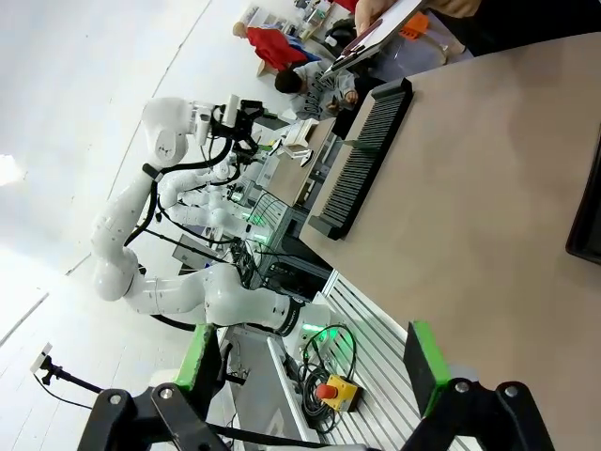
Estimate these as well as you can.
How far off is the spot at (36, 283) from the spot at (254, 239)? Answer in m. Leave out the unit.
3.27
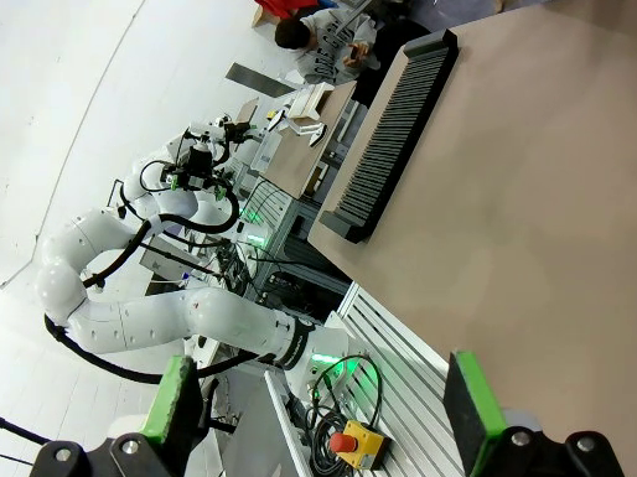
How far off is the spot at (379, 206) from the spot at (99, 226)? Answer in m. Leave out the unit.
0.62
